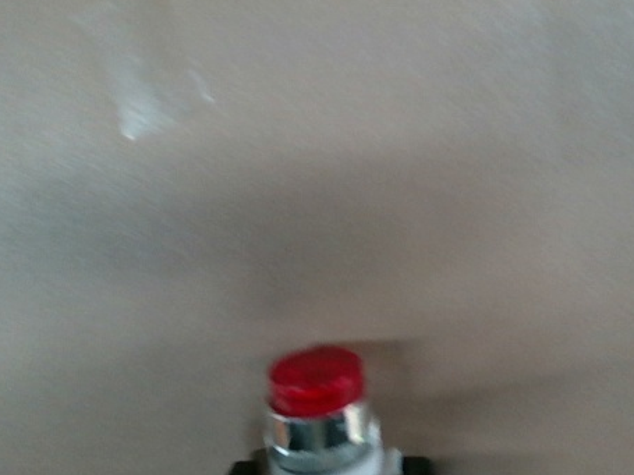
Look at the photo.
The estimated width of the red button is 2 cm.
